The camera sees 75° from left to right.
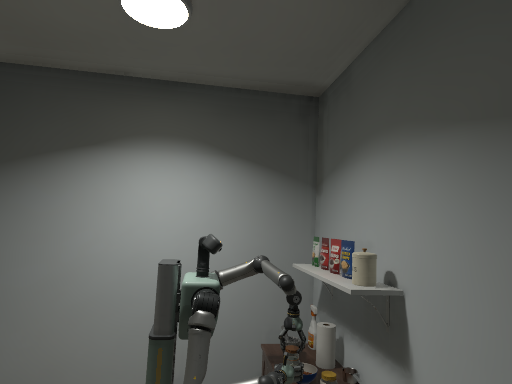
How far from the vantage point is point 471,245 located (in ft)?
3.58

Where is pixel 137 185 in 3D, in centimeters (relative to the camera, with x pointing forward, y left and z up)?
(239.8, 84.8, 4.6)

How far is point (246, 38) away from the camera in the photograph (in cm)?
188.8

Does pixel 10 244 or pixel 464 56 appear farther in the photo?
pixel 10 244

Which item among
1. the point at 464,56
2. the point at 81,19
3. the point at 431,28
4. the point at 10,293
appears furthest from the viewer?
the point at 10,293

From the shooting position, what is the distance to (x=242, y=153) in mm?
2543

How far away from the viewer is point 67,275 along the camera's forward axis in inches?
89.43

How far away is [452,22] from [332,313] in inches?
66.88

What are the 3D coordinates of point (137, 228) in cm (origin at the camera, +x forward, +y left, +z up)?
(237.2, 83.8, -25.8)

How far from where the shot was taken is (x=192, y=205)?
8.032 ft

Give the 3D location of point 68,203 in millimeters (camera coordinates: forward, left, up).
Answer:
(2313, 1294, -79)

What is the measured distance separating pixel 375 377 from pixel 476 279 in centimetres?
83.1

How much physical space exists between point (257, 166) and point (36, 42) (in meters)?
1.61

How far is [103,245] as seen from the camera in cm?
232.5

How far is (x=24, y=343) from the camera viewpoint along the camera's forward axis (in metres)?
2.19

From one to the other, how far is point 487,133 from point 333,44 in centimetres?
111.3

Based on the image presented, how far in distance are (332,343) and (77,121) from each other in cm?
223.0

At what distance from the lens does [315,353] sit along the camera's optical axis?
2.14 m

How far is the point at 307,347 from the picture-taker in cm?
224.1

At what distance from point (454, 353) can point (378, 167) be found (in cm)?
88.1

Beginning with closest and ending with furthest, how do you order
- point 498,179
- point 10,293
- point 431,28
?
1. point 498,179
2. point 431,28
3. point 10,293

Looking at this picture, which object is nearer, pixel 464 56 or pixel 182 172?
pixel 464 56

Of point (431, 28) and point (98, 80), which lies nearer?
point (431, 28)
